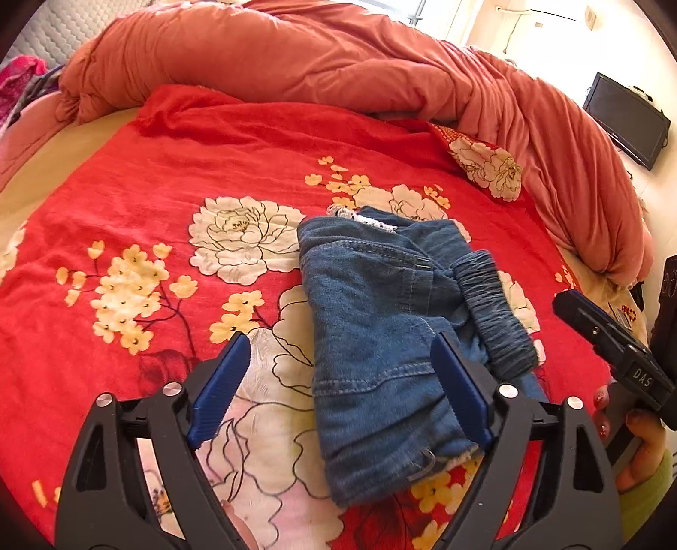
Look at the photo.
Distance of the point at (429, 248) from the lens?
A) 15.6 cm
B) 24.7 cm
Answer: B
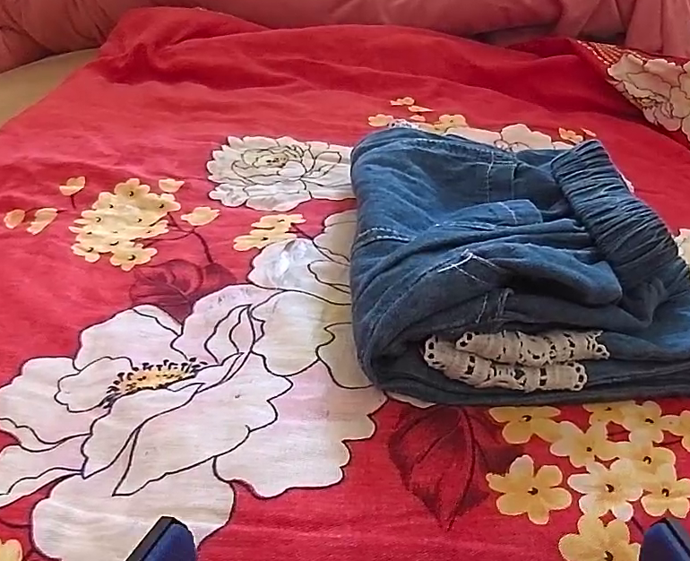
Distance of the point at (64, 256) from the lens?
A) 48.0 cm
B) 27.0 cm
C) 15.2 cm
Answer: B
